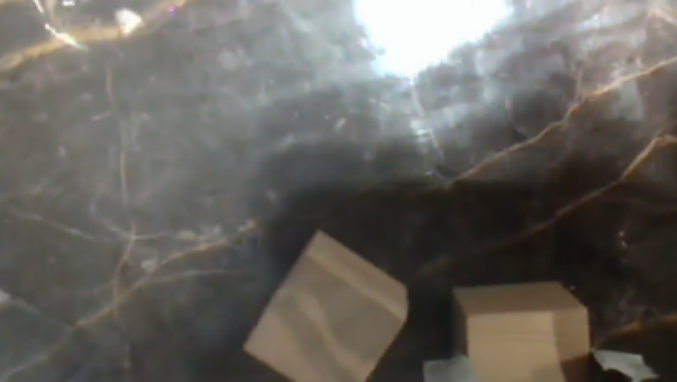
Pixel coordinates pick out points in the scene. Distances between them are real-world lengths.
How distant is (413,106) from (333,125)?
2.2cm

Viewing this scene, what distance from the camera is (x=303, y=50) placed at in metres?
0.222

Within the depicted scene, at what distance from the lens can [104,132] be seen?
227 millimetres

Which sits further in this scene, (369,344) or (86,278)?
(86,278)

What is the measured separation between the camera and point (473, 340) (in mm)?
182

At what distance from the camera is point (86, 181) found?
229mm

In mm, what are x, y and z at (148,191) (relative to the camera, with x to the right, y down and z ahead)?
(-52, 0, 228)

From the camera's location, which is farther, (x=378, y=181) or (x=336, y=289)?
(x=378, y=181)

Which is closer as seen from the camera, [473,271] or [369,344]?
[369,344]

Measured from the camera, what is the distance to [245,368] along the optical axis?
23.4 cm

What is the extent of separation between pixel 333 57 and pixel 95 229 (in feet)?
0.262

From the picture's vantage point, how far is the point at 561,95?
22.1 centimetres

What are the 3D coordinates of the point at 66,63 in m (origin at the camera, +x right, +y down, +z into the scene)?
(-0.072, -0.034, 0.225)

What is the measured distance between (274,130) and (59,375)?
0.092 metres

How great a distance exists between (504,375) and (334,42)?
0.097 meters

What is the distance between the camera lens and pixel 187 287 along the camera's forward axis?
23.2 cm

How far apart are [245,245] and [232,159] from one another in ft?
0.079

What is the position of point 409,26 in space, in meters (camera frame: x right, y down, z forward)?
(0.019, -0.044, 0.220)

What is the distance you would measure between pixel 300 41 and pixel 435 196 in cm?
5.6

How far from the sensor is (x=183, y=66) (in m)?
0.224

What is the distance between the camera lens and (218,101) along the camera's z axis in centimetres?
22.4
